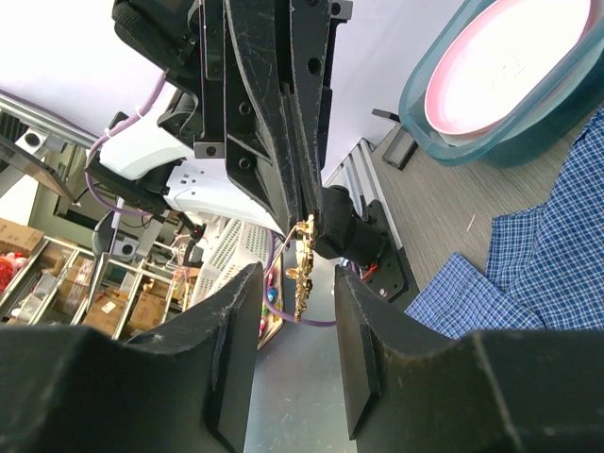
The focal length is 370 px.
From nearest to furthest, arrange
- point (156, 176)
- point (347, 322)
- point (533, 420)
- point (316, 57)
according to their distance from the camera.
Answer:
point (533, 420) → point (347, 322) → point (316, 57) → point (156, 176)

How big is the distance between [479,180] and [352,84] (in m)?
0.360

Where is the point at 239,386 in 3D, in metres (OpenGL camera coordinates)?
(-0.017, -0.043, -0.098)

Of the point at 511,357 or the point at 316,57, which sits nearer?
the point at 511,357

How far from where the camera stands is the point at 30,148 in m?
0.710

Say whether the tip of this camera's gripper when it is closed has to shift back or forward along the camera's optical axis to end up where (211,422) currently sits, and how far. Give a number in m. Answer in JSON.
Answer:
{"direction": "back", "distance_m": 0.077}

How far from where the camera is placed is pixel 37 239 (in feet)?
12.294

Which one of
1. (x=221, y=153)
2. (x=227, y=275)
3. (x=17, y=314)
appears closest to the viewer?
(x=221, y=153)

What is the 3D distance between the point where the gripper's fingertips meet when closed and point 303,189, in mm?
35

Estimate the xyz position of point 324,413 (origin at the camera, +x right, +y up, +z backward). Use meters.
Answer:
(0.030, -0.269, -0.526)

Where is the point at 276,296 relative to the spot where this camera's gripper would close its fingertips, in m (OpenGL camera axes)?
(-0.057, -0.136, -0.655)

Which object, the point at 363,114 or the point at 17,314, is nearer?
the point at 363,114

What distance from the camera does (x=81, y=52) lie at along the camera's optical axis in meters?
0.650

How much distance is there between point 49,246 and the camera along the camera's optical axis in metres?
3.851

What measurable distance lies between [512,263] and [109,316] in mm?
4192

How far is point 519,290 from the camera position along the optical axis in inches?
13.22

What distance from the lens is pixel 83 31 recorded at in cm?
62.5

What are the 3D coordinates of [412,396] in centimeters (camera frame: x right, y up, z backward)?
(1.6, -2.5, -5.3)

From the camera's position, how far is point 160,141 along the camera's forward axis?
16.46 inches

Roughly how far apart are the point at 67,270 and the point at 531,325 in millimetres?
4423

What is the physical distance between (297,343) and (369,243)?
259 mm

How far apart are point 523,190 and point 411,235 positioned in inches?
6.40

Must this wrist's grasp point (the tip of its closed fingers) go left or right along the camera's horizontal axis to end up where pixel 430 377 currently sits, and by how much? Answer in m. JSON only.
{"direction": "right", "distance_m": 0.019}

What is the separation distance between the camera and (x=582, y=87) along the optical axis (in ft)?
1.170

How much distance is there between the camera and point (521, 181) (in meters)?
0.404

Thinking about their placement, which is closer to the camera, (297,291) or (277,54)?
(297,291)

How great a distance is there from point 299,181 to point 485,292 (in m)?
0.293
